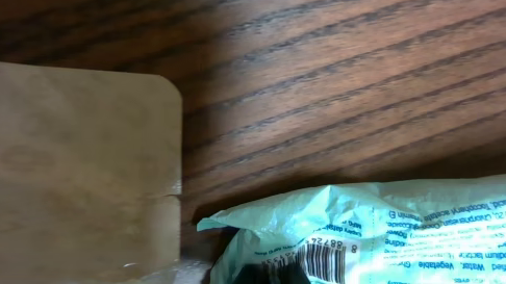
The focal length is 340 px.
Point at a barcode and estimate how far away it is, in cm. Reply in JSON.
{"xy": [321, 260], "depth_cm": 9.3}
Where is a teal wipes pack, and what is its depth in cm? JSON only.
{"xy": [444, 261], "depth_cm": 9.1}
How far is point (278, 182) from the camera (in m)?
0.092
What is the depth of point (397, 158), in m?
0.100
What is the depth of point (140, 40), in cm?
7.1
